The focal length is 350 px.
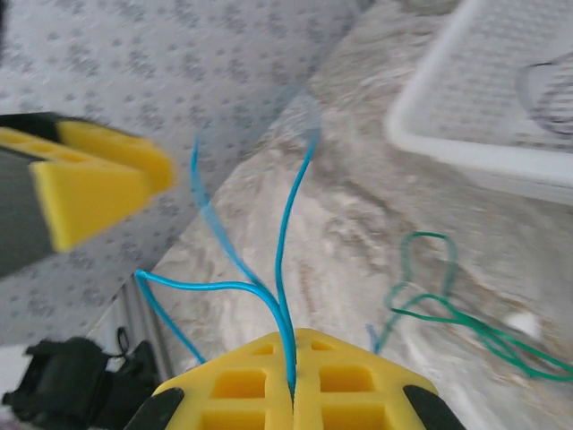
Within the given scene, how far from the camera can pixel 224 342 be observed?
1.386ft

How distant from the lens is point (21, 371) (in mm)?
355

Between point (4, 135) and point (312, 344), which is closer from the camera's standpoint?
point (312, 344)

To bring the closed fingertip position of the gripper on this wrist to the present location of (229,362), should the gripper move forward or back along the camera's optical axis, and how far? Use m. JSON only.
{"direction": "back", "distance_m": 0.020}

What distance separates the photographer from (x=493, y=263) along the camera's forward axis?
10.71 inches

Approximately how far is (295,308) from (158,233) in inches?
16.76

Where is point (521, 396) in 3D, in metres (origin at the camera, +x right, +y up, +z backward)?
(0.148, -0.114, -0.219)

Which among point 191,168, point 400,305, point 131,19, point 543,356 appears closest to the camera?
point 543,356

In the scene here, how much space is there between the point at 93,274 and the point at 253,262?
0.389m

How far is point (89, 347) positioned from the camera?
1.294 feet

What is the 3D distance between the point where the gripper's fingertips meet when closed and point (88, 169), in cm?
9.9

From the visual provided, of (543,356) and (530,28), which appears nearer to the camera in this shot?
(543,356)

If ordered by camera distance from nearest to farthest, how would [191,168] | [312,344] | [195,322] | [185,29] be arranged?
[312,344] < [195,322] < [185,29] < [191,168]

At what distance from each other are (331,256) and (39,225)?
29.7 cm

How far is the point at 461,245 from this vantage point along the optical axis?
0.977ft

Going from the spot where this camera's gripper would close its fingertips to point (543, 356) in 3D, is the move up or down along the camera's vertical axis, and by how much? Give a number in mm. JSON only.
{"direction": "down", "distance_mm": 55}

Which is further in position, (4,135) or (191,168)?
(191,168)

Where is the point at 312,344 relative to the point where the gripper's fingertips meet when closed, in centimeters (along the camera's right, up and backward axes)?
(0.5, 0.5, 1.1)

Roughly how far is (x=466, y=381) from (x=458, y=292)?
0.066 m

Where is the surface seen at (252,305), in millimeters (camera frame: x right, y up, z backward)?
(-42, -109, -425)

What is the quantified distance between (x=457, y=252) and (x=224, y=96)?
52.8 centimetres

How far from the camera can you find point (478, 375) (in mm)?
239

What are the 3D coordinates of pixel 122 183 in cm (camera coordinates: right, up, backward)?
(-6.6, 1.3, -13.8)

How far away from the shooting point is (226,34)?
24.95 inches

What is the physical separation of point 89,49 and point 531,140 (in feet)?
2.006

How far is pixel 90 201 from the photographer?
0.431 ft

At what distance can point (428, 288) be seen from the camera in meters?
0.295
